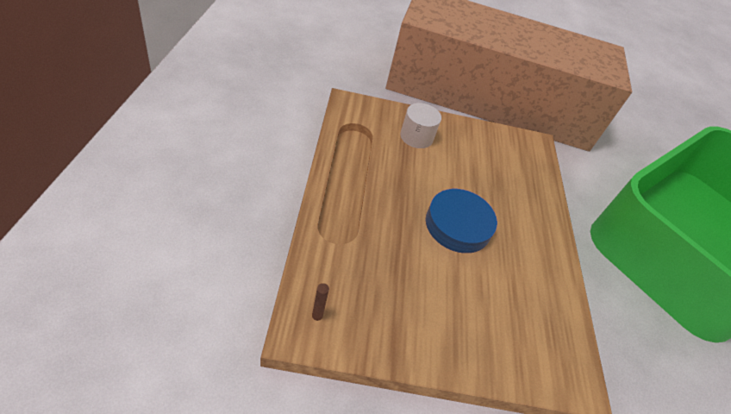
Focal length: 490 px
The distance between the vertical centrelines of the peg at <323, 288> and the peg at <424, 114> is 13.9 cm.
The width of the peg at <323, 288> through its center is 0.5 cm.
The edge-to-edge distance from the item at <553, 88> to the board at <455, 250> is 0.7 cm.
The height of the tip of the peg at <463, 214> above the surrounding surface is 0.9 cm.
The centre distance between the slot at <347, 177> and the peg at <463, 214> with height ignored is 6.6 cm.
